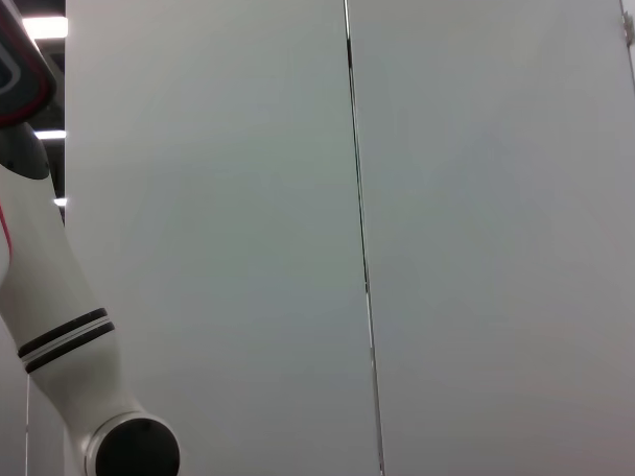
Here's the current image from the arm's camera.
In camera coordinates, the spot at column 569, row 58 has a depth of 0.85 meters.
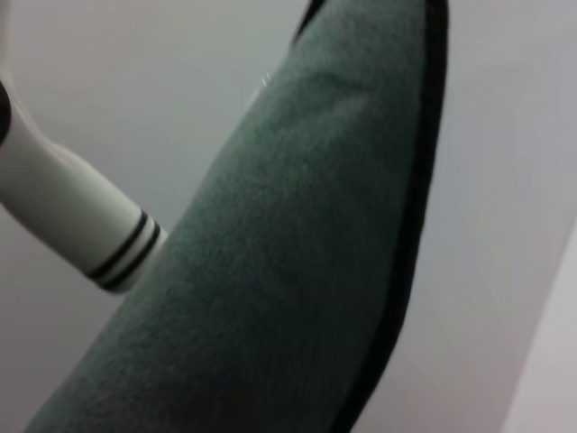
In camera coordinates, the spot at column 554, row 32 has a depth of 0.74 meters.
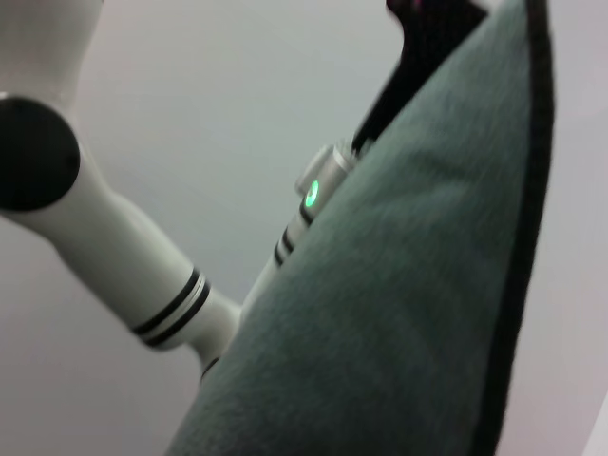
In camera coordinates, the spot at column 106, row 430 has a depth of 0.56 meters.
